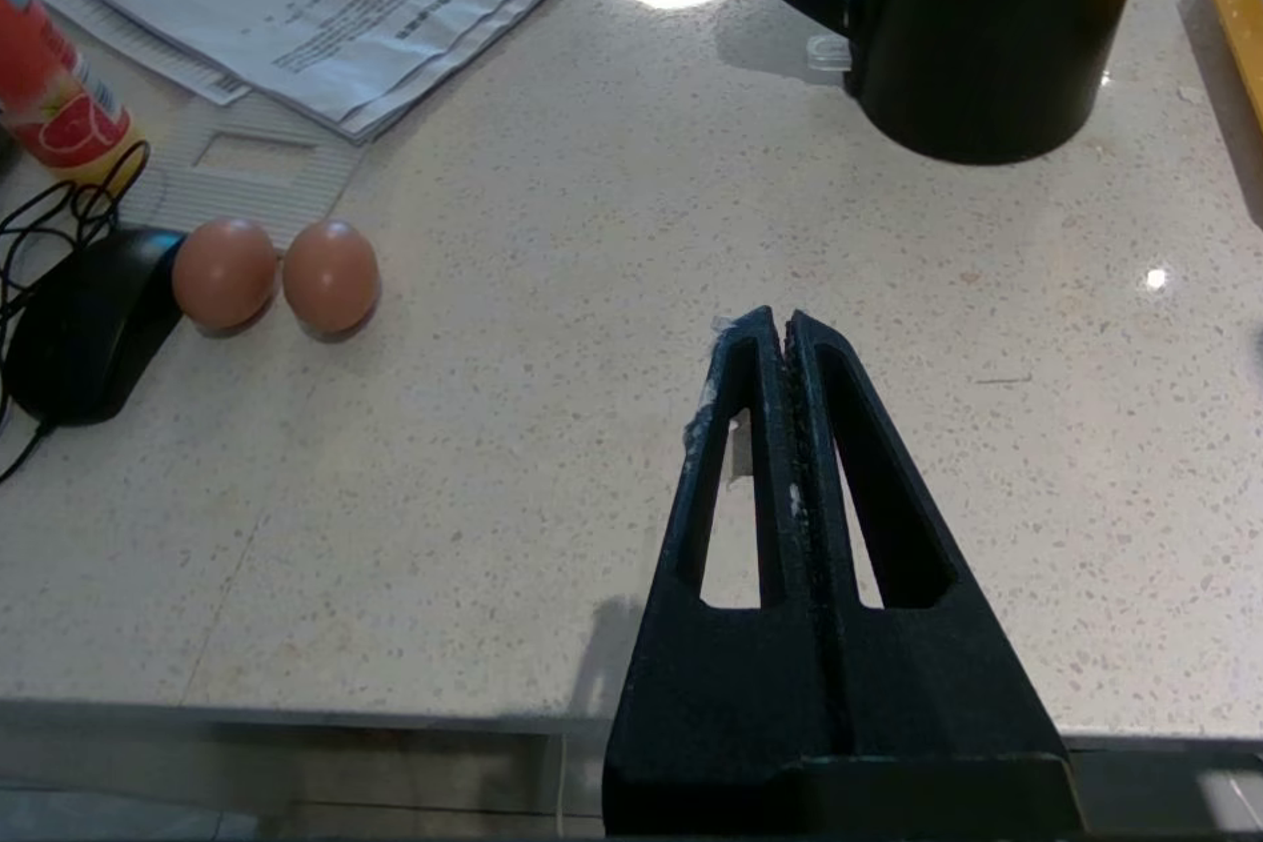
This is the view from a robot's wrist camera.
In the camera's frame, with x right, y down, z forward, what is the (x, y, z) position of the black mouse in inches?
-11.6, -0.9, 16.3
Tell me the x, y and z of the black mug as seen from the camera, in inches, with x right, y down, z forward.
5.1, -6.4, 15.6
